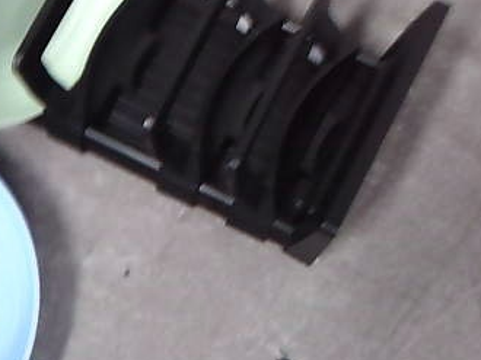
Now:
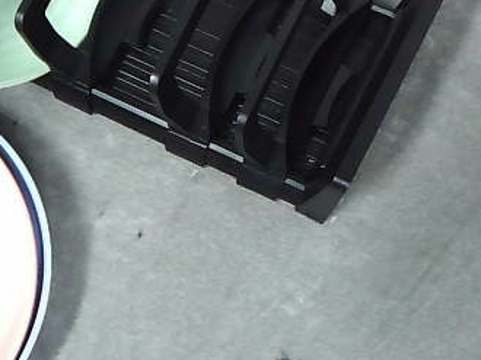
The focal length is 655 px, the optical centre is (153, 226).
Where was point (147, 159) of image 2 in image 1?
[136, 199]
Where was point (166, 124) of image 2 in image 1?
[157, 166]
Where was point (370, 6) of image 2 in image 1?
[356, 56]
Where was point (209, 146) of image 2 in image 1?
[199, 188]
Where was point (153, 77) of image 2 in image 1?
[147, 122]
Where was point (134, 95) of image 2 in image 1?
[126, 137]
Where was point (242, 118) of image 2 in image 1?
[234, 163]
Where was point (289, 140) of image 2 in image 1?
[277, 184]
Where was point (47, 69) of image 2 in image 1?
[40, 111]
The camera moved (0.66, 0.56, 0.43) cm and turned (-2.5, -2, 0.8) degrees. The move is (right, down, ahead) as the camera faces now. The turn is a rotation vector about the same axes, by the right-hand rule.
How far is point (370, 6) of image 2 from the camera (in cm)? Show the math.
In image 1: (356, 56)
Lens distortion: small
With the camera's turn undone = (356, 56) rotated by (2.5, 2, -0.8) degrees = (381, 20)
Disparity in y = 20 - 6 = 14 px
Pixels from centre = 20 - 226 = -206 px
Depth = (focal length * move down - pixels from centre * move ahead) / disparity = (655 * 0.56 - (-206) * 0.43) / 14 = (366.8 - (-88.58)) / 14 = 455.38 / 14 = 32.5 cm
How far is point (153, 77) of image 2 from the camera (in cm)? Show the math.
In image 1: (147, 122)
Lens distortion: small
With the camera's turn undone = (147, 122) rotated by (2.5, 2, -0.8) degrees = (168, 92)
Disparity in x = 168 - 153 = 15 px
Pixels from centre = 168 - 153 = 15 px
Depth = (focal length * move right - pixels from centre * move ahead) / disparity = (655 * 0.66 - 15 * 0.43) / 15 = (432.3 - 6.45) / 15 = 425.85 / 15 = 28.4 cm
